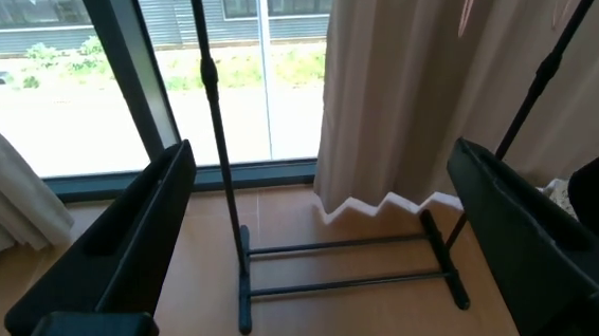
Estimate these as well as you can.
Input: How far is the point at (123, 77) from me, looking through this camera? (Unit: cm) Number only.
Output: 100
Input: please estimate depth for the point at (7, 231)
(Unit: cm) Number only.
Output: 126
Input: What depth would a depth sensor at the camera report for the point at (430, 213)? (Unit: cm) Number only.
Output: 142
Input: Which object, the point at (211, 253) or the point at (207, 191), has more distance to the camera?
Output: point at (207, 191)
